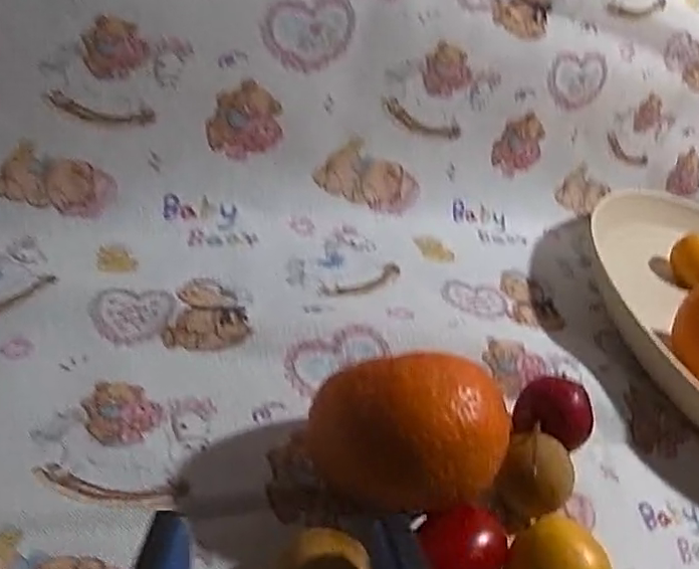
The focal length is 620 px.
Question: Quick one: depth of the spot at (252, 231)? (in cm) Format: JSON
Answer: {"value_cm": 25.0}

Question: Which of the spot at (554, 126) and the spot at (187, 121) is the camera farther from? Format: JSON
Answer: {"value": "spot at (554, 126)"}

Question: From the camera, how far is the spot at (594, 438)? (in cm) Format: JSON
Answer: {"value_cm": 20.0}

